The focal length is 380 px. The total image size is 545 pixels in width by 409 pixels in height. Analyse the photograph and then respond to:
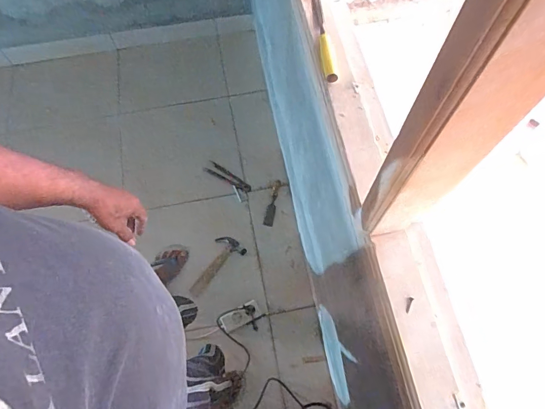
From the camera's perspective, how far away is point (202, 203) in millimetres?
1572

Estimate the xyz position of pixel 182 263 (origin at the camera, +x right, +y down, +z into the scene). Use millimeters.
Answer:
(-343, 223, 1457)

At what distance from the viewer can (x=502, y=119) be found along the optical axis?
0.342 m

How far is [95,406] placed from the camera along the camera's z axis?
0.899 ft

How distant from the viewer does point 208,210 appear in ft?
5.117

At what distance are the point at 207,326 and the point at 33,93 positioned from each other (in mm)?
1462

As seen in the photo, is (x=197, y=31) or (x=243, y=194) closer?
(x=243, y=194)

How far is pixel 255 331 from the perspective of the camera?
1359 millimetres

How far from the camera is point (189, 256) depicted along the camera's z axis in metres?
1.468

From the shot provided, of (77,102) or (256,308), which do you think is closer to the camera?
(256,308)

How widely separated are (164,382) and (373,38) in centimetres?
224.9

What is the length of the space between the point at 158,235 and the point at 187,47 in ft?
3.284

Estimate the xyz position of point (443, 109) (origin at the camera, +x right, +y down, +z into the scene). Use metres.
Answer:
(0.146, -0.080, 0.325)

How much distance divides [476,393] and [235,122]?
144.5cm

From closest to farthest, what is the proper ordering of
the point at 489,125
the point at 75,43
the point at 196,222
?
1. the point at 489,125
2. the point at 196,222
3. the point at 75,43

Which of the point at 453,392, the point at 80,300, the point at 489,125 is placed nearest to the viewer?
the point at 80,300

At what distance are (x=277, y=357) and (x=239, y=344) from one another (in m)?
0.140

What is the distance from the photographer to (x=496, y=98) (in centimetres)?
30.5

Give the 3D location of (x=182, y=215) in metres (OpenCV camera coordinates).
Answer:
(-0.366, 0.043, 1.554)

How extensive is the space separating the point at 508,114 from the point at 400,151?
109 mm

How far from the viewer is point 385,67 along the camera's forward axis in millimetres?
2370

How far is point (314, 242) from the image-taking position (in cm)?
117.2

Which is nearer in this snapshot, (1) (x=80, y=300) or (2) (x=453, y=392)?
(1) (x=80, y=300)
